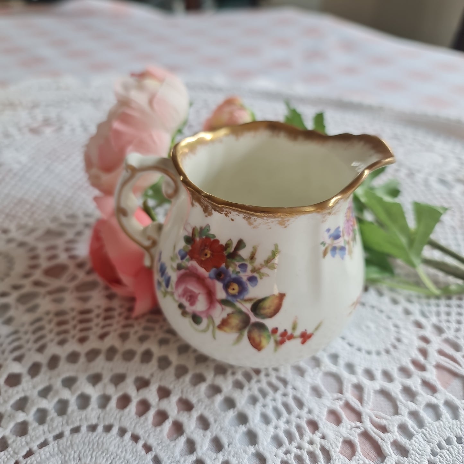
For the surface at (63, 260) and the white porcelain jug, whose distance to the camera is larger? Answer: the surface at (63, 260)
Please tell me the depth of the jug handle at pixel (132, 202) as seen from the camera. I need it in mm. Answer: 252 mm
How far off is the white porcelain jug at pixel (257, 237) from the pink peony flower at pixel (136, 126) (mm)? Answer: 69 mm
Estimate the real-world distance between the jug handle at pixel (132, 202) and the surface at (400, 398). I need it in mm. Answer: 125 mm
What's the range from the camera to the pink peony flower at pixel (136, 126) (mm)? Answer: 255 mm
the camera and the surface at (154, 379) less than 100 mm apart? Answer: no
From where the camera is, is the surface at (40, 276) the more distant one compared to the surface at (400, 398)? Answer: yes
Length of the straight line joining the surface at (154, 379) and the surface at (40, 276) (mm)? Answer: 78 mm
